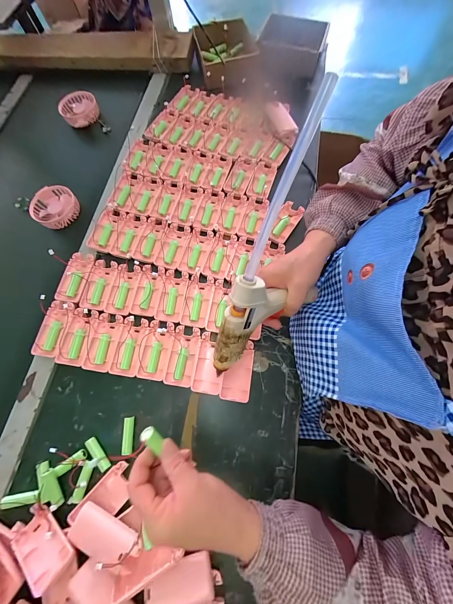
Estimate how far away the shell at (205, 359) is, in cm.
40.3
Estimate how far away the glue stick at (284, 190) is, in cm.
24.0
